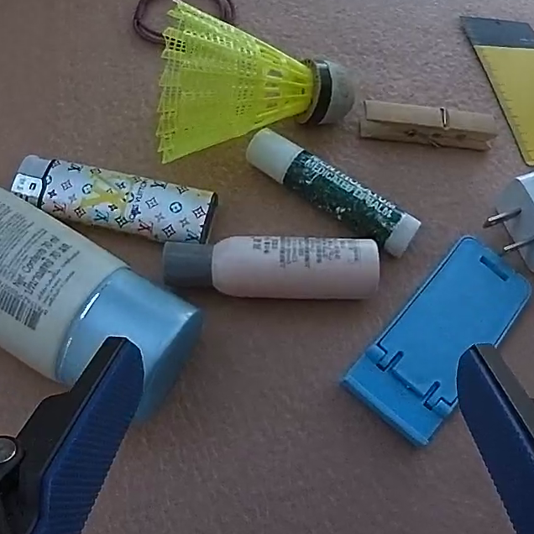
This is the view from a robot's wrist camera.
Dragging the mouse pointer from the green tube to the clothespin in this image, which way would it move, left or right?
right
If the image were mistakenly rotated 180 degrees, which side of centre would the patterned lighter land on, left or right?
right
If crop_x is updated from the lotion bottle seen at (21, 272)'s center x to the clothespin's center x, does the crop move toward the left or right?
right
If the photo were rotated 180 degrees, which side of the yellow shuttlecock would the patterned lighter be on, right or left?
right
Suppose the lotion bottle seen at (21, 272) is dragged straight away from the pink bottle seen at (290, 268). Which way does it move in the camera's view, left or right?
left
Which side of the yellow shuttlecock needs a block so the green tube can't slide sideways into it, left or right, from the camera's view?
right
